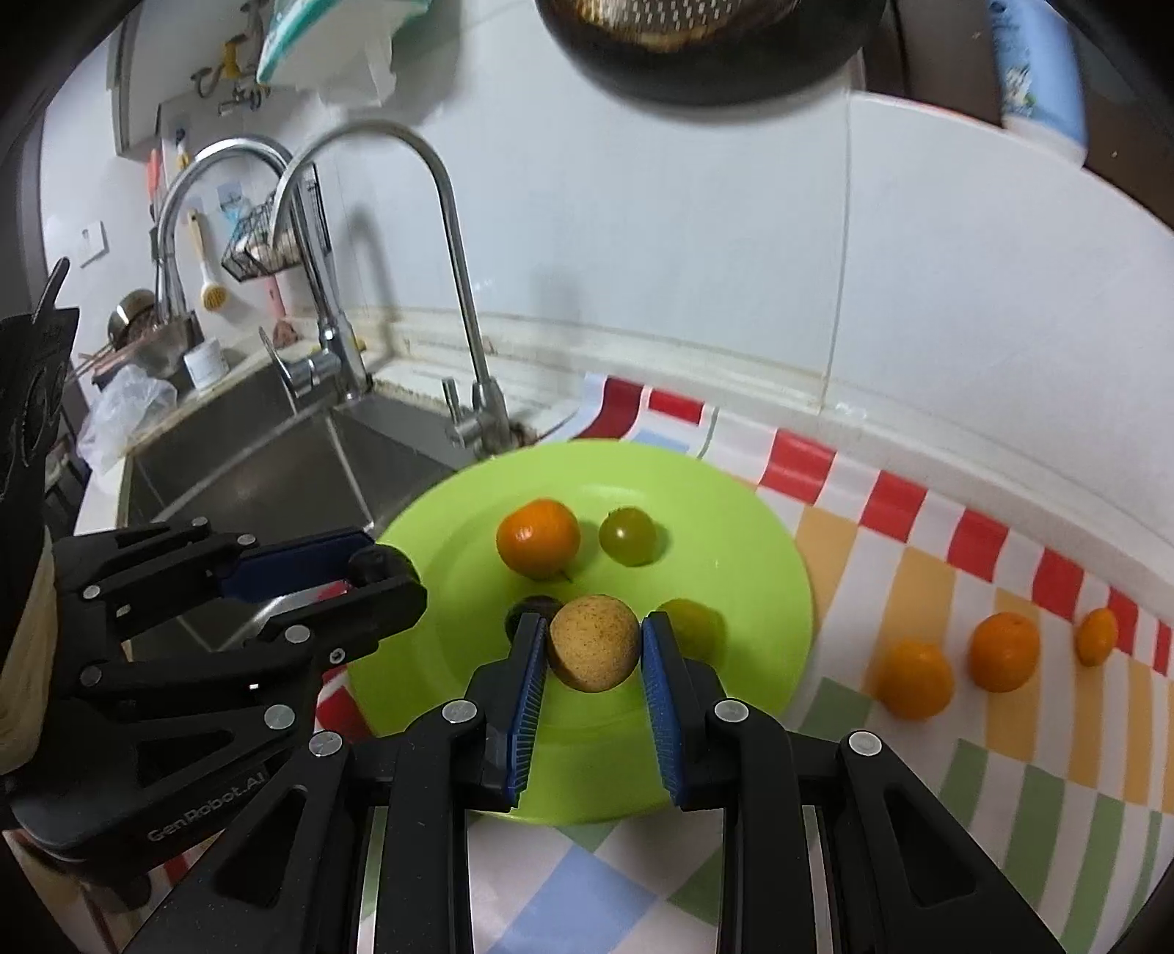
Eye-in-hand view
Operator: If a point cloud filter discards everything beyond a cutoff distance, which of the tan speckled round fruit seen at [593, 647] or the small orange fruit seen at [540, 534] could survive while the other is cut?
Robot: the tan speckled round fruit
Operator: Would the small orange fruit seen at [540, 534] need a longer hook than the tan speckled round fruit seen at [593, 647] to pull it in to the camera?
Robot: yes
